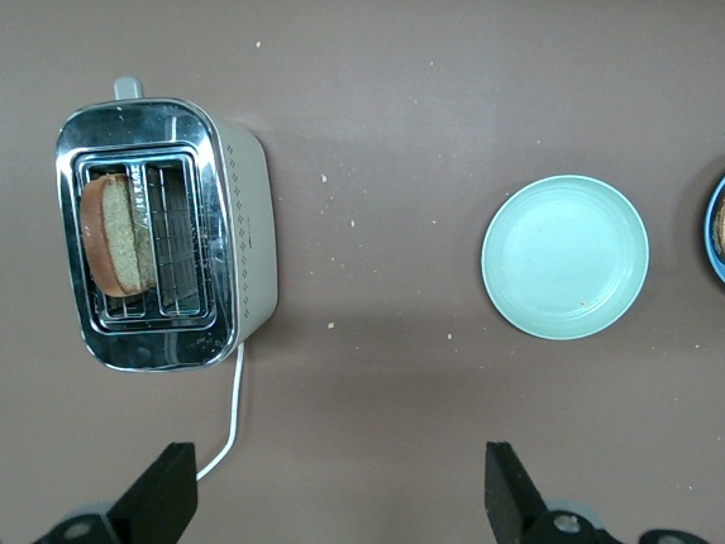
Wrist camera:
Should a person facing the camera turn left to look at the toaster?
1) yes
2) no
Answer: 2)
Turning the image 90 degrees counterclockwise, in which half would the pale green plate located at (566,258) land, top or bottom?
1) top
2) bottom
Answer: 1)
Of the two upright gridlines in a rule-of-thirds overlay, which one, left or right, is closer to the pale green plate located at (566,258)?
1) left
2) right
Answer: 2)
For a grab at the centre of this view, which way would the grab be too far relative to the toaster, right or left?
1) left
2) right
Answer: 2)
